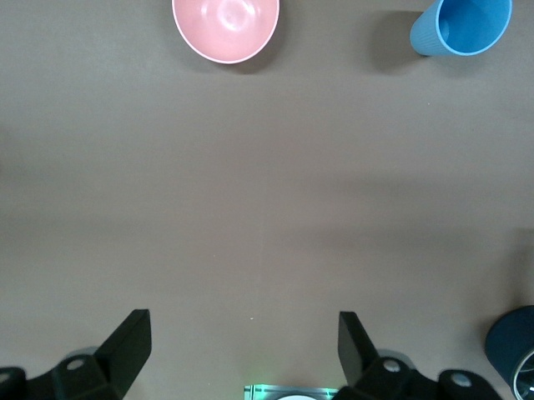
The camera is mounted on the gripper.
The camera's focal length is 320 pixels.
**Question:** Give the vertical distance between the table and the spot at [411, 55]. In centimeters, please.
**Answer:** Its height is 0.0cm.

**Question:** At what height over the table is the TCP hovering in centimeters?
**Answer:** I'd estimate 37.0cm.

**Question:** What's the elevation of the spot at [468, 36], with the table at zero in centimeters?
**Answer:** Its height is 4.4cm.

